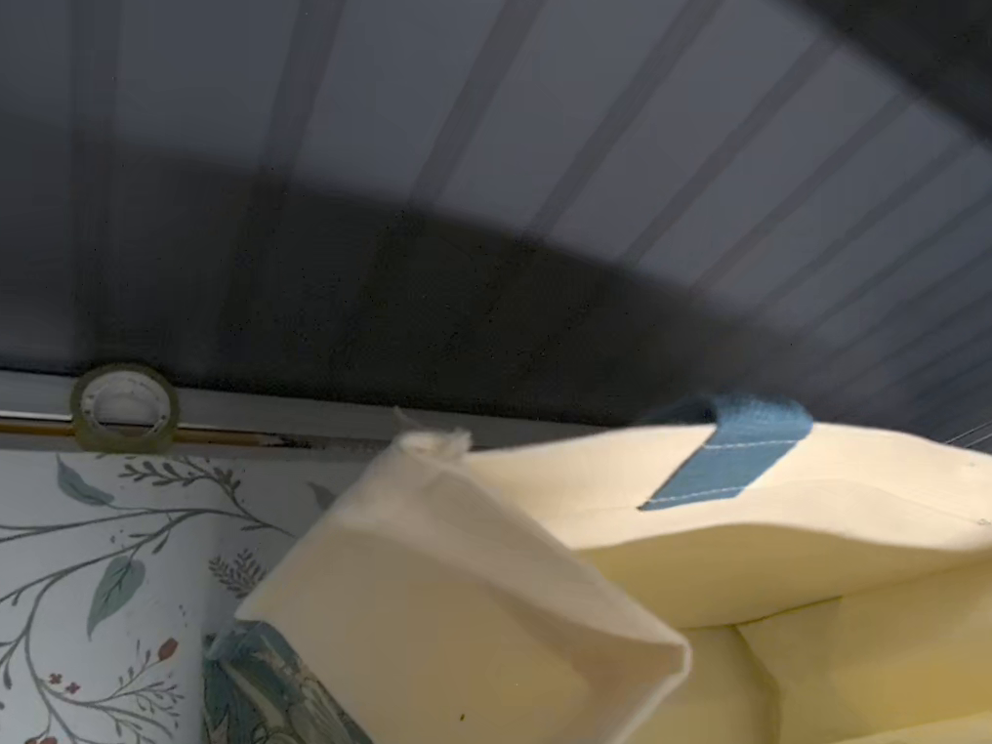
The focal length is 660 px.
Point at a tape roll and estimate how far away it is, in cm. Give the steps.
Location: (124, 401)
Endpoints: (124, 363), (124, 452)
Apparent span = 452 - 363 = 89 px
Physical span ≈ 4.2 cm
Distance from the camera = focal length * physical span / apparent span = 660 * 4.2 / 89 = 31.1 cm
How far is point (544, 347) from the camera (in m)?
0.40
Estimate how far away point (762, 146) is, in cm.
29.1
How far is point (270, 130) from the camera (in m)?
0.23
